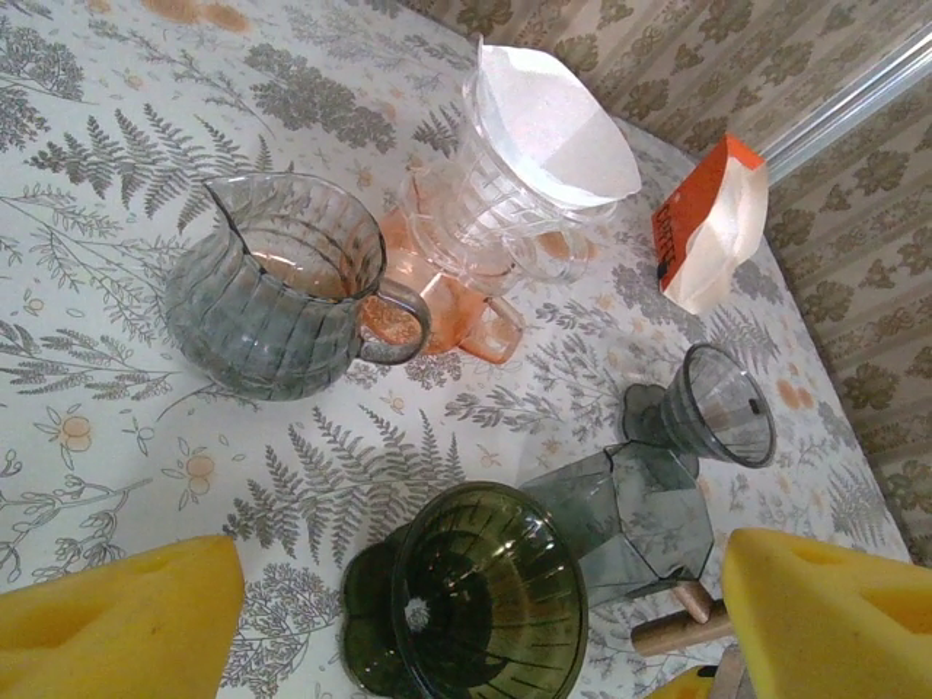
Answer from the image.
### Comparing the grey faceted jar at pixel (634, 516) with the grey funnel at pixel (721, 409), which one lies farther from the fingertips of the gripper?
the grey funnel

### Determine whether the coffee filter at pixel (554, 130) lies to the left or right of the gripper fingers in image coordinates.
right

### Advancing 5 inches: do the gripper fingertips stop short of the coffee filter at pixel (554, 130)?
yes

